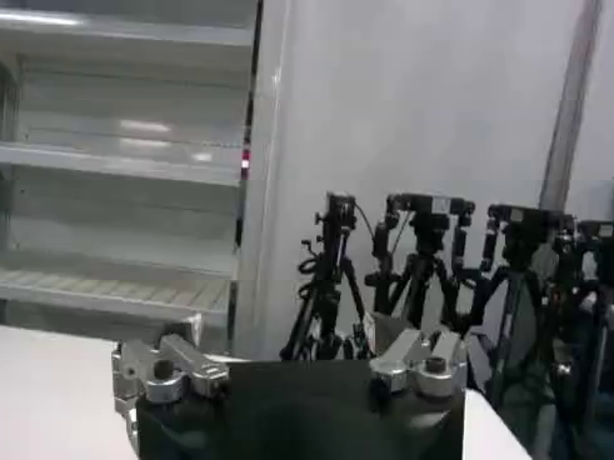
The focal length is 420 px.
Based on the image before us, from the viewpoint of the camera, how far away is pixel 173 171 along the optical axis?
3.314 ft

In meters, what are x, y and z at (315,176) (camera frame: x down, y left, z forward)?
(-0.198, -0.029, 1.564)

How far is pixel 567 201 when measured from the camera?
5.323 feet

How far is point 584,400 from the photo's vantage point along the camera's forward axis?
117.6 centimetres

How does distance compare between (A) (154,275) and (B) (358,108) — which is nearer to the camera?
(A) (154,275)

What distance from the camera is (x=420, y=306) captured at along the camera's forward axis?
1218 millimetres

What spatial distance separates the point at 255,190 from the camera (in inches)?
55.45

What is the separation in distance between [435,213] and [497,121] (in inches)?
25.19

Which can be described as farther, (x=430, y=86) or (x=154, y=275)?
(x=430, y=86)

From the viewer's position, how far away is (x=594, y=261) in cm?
121.7

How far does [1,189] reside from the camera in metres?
1.373

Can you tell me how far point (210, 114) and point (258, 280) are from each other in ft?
1.928

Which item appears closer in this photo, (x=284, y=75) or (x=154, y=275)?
(x=154, y=275)

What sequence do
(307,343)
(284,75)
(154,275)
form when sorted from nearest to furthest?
(307,343) → (154,275) → (284,75)

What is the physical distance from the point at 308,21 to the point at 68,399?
4.678 feet

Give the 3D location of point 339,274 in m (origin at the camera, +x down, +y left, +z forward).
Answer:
(0.113, -0.080, 1.057)

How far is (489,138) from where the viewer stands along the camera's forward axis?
5.232 feet

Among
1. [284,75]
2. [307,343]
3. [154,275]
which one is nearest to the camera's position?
[307,343]

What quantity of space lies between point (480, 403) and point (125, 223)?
1.215 meters

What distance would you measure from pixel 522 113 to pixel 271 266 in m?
1.085

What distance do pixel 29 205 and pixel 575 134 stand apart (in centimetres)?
199.7

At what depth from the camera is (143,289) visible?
3.841ft

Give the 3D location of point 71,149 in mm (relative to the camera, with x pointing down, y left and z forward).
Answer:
(-280, 818, 1381)
